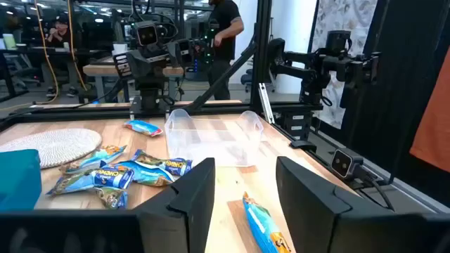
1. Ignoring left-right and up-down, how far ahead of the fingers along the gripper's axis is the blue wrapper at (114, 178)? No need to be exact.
21 cm
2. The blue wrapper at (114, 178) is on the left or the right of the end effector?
Left
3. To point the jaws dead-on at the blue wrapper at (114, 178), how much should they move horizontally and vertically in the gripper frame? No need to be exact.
Left: 19 cm and down: 14 cm
